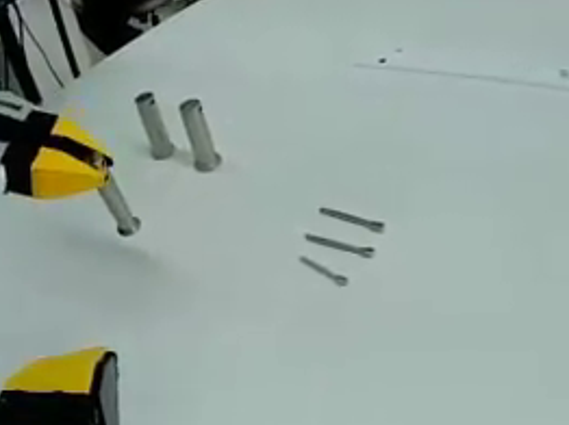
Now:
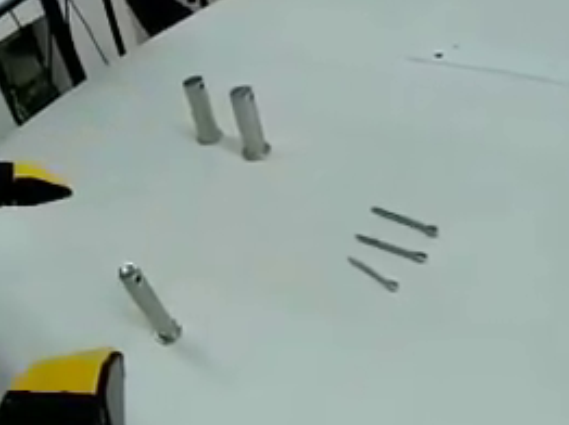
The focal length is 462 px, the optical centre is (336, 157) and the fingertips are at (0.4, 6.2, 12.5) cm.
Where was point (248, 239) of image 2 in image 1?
[203, 247]
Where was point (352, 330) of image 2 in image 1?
[306, 327]
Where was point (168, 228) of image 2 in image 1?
[124, 243]
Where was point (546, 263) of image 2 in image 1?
[493, 253]
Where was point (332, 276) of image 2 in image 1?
[284, 278]
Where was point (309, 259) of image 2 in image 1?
[261, 263]
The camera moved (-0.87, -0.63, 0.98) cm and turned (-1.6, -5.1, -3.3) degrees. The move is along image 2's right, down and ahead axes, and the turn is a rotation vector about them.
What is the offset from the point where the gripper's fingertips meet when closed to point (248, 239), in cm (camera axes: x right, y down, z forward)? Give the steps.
Match in image 1: (203, 247)
Lens distortion: too large to triangulate
Estimated depth ≈ 32.4 cm
Right of the camera ≈ -6.3 cm
Down from the camera ≈ 5.9 cm
From the fingertips = (right, down, depth) - fingertips = (-6.3, 5.9, 32.4) - (0.4, 6.2, 12.5) = (-6.7, -0.3, 19.9) cm
Between the fingers? no
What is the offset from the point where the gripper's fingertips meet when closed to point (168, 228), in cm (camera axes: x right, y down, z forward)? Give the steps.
Match in image 1: (124, 243)
Lens distortion: too large to triangulate
Estimated depth ≈ 34.1 cm
Right of the camera ≈ -13.1 cm
Down from the camera ≈ 5.5 cm
From the fingertips = (right, down, depth) - fingertips = (-13.1, 5.5, 34.1) - (0.4, 6.2, 12.5) = (-13.5, -0.7, 21.6) cm
Between the fingers? no
